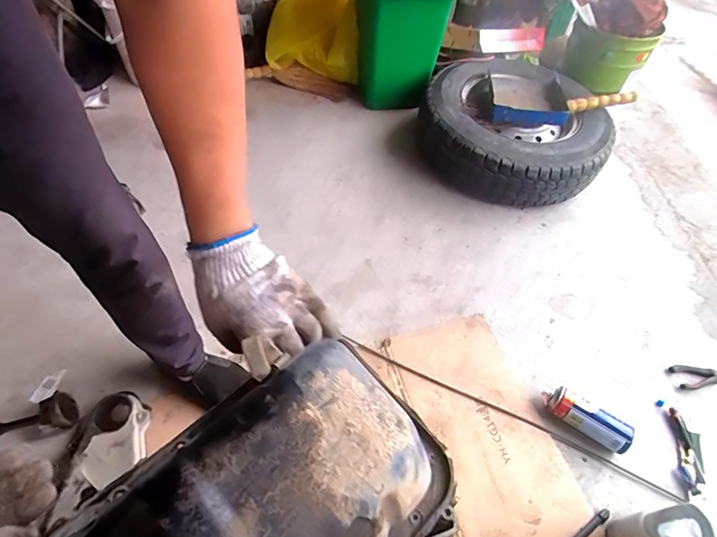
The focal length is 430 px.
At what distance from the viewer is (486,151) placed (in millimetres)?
1225

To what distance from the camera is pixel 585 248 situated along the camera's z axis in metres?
1.255

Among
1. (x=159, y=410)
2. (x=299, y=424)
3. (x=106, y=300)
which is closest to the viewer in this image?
(x=299, y=424)

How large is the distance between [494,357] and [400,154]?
2.669 ft

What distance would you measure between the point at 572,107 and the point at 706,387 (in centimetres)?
87.6

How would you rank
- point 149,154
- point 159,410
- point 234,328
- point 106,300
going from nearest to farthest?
point 234,328 → point 106,300 → point 159,410 → point 149,154

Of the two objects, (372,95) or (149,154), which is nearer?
(149,154)

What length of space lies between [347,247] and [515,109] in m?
0.681

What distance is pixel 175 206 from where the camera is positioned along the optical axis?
4.767ft

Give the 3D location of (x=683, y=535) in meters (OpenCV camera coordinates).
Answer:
(0.532, 0.439, 0.698)

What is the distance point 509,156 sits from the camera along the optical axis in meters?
1.214

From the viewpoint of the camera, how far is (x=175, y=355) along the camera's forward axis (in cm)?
82.2

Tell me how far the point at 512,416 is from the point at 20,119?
3.177 feet

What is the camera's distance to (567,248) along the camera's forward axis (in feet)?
4.143

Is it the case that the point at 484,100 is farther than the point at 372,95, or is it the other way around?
the point at 372,95

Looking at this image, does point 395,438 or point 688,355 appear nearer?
point 395,438

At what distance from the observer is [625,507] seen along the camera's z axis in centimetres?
85.0

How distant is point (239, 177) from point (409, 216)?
0.948m

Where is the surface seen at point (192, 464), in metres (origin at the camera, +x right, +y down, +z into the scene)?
(-0.116, 0.137, 0.297)

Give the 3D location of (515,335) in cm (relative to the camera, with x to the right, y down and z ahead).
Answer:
(39.4, 16.8, 106.6)

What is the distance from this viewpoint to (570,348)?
1.051 metres

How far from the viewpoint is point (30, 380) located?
3.053 ft

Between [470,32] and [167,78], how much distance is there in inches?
60.97
